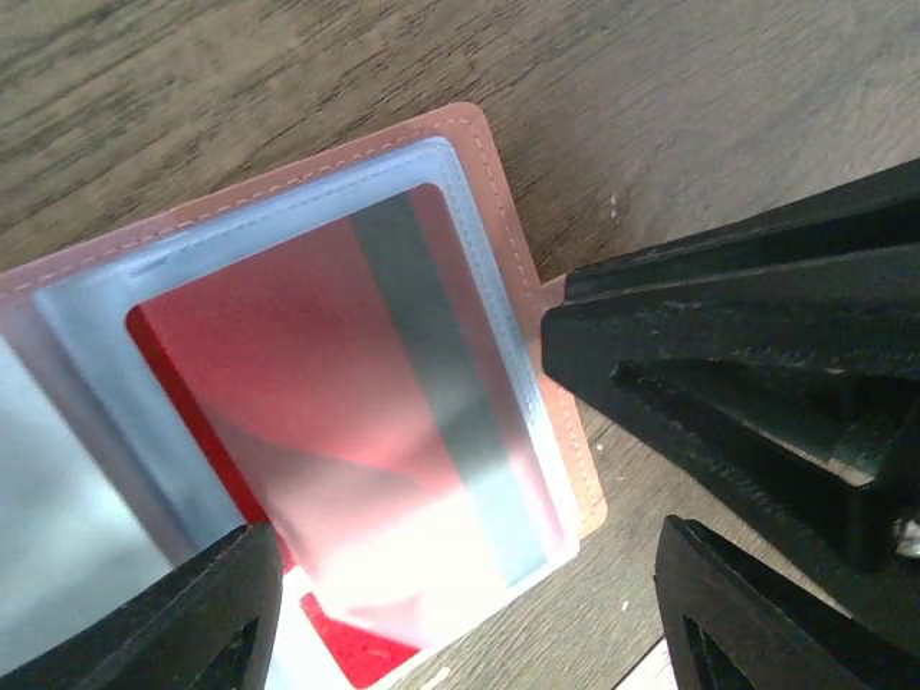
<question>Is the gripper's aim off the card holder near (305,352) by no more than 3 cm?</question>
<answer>no</answer>
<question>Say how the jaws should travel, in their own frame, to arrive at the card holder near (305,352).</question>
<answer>left 2.7 cm, up 3.2 cm, forward 1.2 cm</answer>
